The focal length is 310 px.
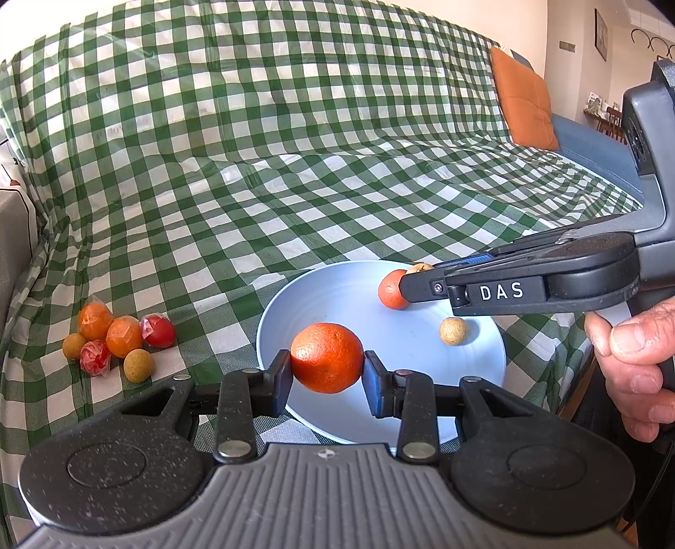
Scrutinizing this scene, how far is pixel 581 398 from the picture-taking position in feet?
0.77

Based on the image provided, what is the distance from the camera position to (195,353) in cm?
25.2

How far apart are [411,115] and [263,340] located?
769 millimetres

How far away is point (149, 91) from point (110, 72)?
9.8 cm

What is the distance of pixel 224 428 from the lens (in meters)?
0.07

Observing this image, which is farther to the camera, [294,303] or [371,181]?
[371,181]

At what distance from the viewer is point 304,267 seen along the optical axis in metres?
0.36

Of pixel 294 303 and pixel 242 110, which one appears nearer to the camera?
pixel 294 303

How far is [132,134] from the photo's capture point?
45.0 centimetres

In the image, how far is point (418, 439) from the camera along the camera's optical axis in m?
0.06

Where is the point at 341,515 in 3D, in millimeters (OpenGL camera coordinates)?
(2, -40, -43)

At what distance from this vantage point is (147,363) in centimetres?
22.2

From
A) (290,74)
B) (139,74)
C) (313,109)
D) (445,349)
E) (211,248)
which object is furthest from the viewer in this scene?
(313,109)

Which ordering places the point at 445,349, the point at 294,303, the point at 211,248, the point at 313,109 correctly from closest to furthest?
the point at 445,349 → the point at 294,303 → the point at 211,248 → the point at 313,109

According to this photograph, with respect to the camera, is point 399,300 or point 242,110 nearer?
point 399,300

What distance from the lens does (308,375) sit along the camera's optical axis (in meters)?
0.14

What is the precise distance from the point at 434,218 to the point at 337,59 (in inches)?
18.52

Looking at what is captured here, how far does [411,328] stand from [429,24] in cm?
96.6

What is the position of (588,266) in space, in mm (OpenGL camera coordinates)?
(92, 5, -83)

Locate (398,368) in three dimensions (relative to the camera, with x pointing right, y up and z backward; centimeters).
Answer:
(5.6, -7.1, -24.5)

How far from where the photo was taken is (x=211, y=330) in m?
0.27

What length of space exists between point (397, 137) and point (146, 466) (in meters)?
0.81

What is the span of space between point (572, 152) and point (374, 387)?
155.6 cm
